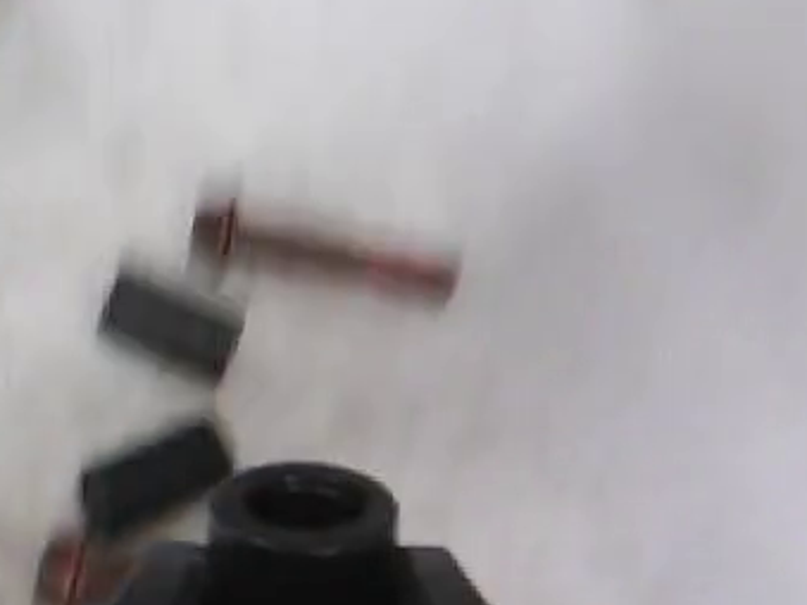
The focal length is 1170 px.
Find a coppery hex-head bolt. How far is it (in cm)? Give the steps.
Location: (227, 236)
Edge pixels: (193, 222), (450, 293)
Span in pixels = √((450 − 193)² + (293 − 222)²) = 267 px
Real span ≈ 6.9 cm
Depth = focal length × real span / span in pixels = 1170 × 6.9 / 267 = 30.2 cm
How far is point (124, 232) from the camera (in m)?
0.287
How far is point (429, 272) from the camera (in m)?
0.303
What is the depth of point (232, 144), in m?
0.302
